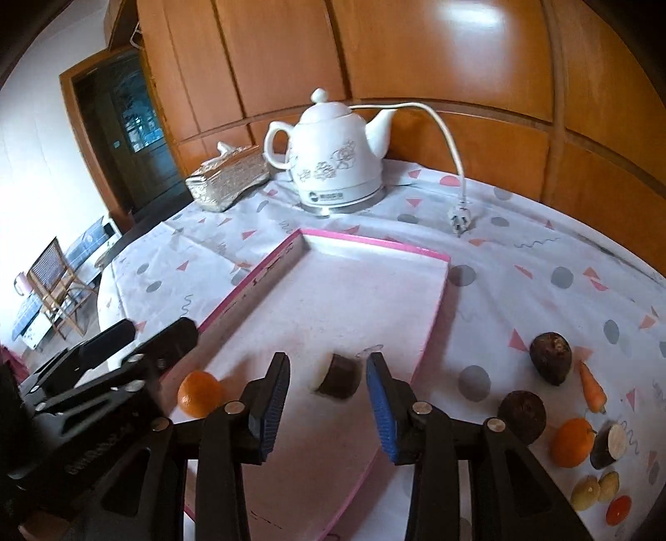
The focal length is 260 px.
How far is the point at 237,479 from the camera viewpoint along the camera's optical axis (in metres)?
0.049

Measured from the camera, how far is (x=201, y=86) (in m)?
0.616

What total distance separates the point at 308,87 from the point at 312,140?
10.11 inches

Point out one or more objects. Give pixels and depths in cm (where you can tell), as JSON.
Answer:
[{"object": "pink-rimmed tray", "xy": [374, 244], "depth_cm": 27.3}, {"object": "small carrot", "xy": [593, 387]}, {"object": "orange", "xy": [198, 393], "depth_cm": 16.6}, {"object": "white electric kettle", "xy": [333, 158], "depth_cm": 32.8}, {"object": "silver tissue box", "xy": [227, 180], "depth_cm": 49.4}]

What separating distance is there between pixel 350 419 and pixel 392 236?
211 mm

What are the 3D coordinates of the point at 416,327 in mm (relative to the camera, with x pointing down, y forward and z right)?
(33, 215, 79)

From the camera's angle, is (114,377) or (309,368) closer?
(114,377)

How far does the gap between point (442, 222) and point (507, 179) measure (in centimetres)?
16.3

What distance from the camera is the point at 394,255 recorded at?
264 mm

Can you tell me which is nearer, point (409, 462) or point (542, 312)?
point (409, 462)

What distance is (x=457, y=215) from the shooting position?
0.974 feet

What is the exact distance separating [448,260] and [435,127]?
283 mm

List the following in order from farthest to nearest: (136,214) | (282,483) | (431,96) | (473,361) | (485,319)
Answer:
1. (136,214)
2. (431,96)
3. (485,319)
4. (473,361)
5. (282,483)

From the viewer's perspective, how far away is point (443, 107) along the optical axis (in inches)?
12.18

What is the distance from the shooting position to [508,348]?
0.180 meters

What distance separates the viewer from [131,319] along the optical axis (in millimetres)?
310

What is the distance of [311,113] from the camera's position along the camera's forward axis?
0.323 metres

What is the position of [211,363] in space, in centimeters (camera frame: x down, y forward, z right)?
(7.2, 22.7, -11.3)
